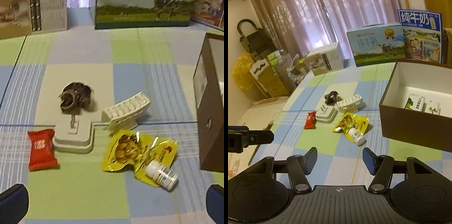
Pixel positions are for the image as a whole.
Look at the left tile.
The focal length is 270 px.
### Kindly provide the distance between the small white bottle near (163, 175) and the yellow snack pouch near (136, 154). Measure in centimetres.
5.6 centimetres

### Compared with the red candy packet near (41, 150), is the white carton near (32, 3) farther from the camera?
yes

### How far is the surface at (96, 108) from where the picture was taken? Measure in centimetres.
51.0 centimetres

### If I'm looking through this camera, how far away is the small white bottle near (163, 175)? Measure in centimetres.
39.0 centimetres

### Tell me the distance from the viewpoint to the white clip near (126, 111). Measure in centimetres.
45.7 centimetres

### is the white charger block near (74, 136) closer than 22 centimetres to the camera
no

